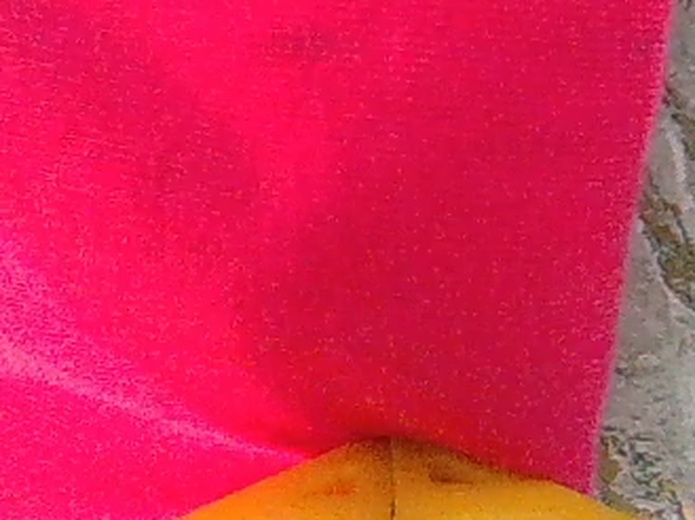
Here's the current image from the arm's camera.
The distance between the camera and the t-shirt at column 189, row 123 comes out to 7.9 cm.
From the lens, the spot at pixel column 565, row 335 is about 7.8 cm away.
The Euclidean distance from the spot at pixel column 611, row 419 to the t-shirt at column 189, row 123 measures 5.4 cm.
The camera is separated from the spot at pixel column 134, row 421 by 9.6 cm.
The vector from the spot at pixel column 527, row 364 to the spot at pixel column 134, row 421 has a length of 4.5 cm.
